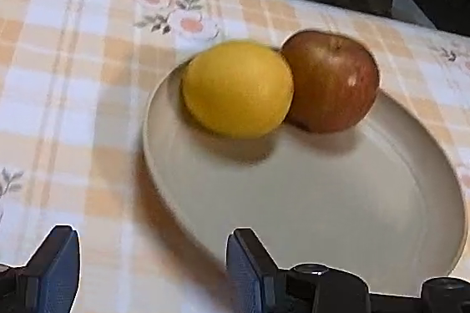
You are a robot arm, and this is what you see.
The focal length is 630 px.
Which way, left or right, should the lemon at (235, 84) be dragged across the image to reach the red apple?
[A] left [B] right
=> B
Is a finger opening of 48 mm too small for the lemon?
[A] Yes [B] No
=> A
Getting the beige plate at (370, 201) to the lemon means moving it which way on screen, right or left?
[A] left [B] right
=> A
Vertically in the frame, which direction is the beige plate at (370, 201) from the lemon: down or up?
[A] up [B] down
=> B
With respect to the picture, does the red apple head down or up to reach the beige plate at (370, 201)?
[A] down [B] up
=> A
